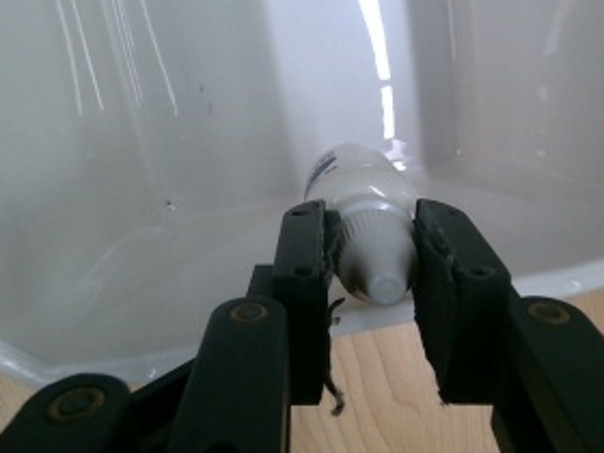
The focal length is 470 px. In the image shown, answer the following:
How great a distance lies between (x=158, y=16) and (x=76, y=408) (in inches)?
7.60

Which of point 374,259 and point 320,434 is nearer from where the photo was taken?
point 374,259

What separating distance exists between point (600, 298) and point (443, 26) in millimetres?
173

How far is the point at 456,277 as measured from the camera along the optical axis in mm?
77

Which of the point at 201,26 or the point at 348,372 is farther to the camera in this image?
the point at 348,372

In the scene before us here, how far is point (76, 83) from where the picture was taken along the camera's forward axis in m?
0.214

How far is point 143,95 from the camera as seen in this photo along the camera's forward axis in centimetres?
21.7

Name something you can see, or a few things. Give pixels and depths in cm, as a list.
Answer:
- white bin [7, 281]: 12.0 cm

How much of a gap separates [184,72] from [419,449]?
0.789 feet

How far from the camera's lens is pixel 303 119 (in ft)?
0.729

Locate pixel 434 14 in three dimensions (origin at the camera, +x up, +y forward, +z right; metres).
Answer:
(0.100, 0.213, 0.062)

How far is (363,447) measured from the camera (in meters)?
0.269

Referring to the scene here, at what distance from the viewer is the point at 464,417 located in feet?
0.876

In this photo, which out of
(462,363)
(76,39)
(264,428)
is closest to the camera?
(264,428)

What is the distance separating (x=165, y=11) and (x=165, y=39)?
1.2cm

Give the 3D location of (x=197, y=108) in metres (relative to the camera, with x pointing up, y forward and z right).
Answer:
(0.055, 0.219, -0.048)

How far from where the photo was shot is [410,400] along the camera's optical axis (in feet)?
0.862

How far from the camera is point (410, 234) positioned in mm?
102
